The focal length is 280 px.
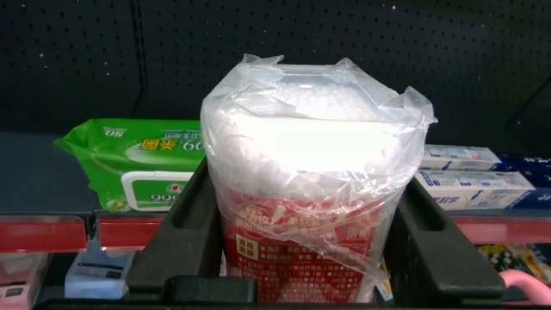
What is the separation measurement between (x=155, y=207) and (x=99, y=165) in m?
0.06

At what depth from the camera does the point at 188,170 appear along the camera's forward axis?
0.24 meters

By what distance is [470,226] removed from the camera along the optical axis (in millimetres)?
391

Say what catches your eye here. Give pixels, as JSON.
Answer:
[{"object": "wrapped tub", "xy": [301, 112]}]

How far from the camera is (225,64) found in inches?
20.67

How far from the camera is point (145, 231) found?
28.8 cm

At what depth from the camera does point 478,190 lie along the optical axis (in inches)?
14.82

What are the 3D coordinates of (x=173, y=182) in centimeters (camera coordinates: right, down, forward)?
(-8.4, 2.1, 24.4)

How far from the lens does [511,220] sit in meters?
0.42

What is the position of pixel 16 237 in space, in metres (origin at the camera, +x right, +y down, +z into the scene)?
(-0.244, 0.076, 0.274)

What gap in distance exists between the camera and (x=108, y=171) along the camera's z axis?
24.0 cm

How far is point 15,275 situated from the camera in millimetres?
579
